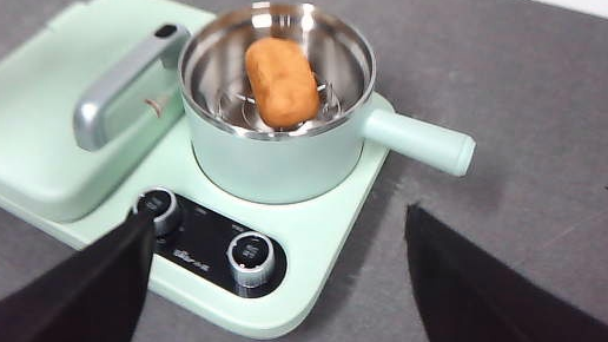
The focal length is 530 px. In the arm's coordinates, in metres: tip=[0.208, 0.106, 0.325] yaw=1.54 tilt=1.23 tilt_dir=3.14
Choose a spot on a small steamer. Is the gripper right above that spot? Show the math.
Small steamer: pixel (235, 106)
Spot straight below the gripper: below the picture
Error right in the picture: about -0.050 m
Error up in the picture: about 0.264 m
Picture right, in the arm's axes = (cos(yaw), sin(yaw)) = (cos(1.54), sin(1.54)) = (0.031, 1.000)
Picture up, in the arm's axes = (-sin(yaw), cos(yaw)) = (-1.000, 0.031)
Move = error right * picture right + error up * picture up = -0.050 * (0.031, 1.000) + 0.264 * (-1.000, 0.031) = (-0.266, -0.042) m
Goal = tip + move = (0.208, 0.106) + (-0.266, -0.042) = (-0.058, 0.064) m
Length of the move = sqrt((-0.266)^2 + (-0.042)^2) = 0.269 m
Lined up (within 0.02 m)? 0.269 >= 0.02, so no
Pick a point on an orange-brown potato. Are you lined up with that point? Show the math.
Orange-brown potato: pixel (282, 81)
Spot straight below the gripper: below the picture
Error right in the picture: about -0.007 m
Error up in the picture: about 0.242 m
Picture right, in the arm's axes = (cos(yaw), sin(yaw)) = (cos(1.54), sin(1.54)) = (0.031, 1.000)
Picture up, in the arm's axes = (-sin(yaw), cos(yaw)) = (-1.000, 0.031)
Move = error right * picture right + error up * picture up = -0.007 * (0.031, 1.000) + 0.242 * (-1.000, 0.031) = (-0.242, 0.001) m
Goal = tip + move = (0.208, 0.106) + (-0.242, 0.001) = (-0.034, 0.107) m
Length of the move = sqrt((-0.242)^2 + 0.001^2) = 0.242 m
Lined up (within 0.02 m)? 0.242 >= 0.02, so no
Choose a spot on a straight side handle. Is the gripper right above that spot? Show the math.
Straight side handle: pixel (423, 140)
Spot straight below the gripper: below the picture
Error right in the picture: about 0.095 m
Error up in the picture: about 0.204 m
Picture right, in the arm's axes = (cos(yaw), sin(yaw)) = (cos(1.54), sin(1.54)) = (0.031, 1.000)
Picture up, in the arm's axes = (-sin(yaw), cos(yaw)) = (-1.000, 0.031)
Move = error right * picture right + error up * picture up = 0.095 * (0.031, 1.000) + 0.204 * (-1.000, 0.031) = (-0.201, 0.101) m
Goal = tip + move = (0.208, 0.106) + (-0.201, 0.101) = (0.007, 0.207) m
Length of the move = sqrt((-0.201)^2 + 0.101^2) = 0.225 m
Lined up (within 0.02 m)? 0.225 >= 0.02, so no
